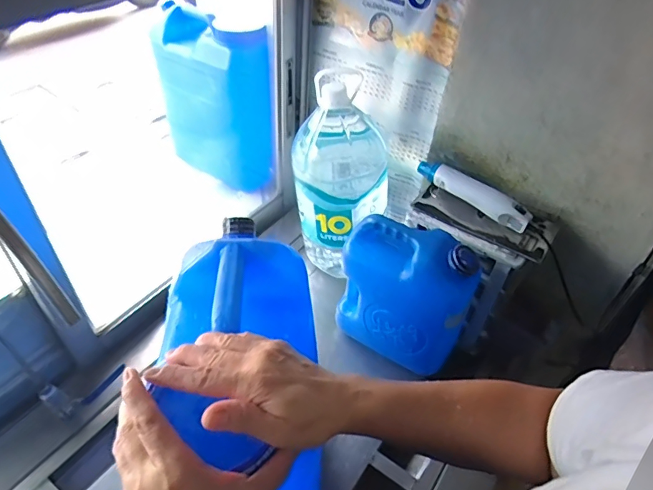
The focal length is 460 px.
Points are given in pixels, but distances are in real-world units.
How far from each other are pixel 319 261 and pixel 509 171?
435mm

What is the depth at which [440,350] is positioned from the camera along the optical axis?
772 mm

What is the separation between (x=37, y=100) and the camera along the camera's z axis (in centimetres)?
234.2

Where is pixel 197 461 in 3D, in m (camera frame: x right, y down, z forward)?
(-0.088, 0.148, 0.315)

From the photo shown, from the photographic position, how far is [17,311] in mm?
733

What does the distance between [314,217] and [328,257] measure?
12.0cm

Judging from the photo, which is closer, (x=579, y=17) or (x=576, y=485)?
(x=576, y=485)

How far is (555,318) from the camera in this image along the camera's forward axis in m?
0.91

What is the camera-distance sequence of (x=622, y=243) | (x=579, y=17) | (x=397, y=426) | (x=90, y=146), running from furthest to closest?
(x=90, y=146), (x=622, y=243), (x=579, y=17), (x=397, y=426)

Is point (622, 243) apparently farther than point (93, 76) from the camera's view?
No

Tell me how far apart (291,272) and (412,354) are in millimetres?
368

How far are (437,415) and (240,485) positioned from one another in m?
0.16

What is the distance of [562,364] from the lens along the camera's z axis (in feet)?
3.18

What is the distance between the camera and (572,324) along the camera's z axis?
899 mm

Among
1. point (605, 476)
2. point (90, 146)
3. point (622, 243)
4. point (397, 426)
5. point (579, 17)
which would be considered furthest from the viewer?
point (90, 146)

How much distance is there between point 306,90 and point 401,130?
23.2 centimetres

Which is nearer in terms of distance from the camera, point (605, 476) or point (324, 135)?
point (605, 476)

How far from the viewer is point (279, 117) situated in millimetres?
1038

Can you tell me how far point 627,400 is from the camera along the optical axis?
308 millimetres

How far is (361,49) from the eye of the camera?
901 millimetres

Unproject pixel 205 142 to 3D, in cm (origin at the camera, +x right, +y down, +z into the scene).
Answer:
(-29.8, -25.3, 113.8)

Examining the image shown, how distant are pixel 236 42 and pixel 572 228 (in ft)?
2.55

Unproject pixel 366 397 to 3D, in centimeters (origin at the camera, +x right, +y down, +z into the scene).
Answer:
(3.1, 12.1, 36.6)
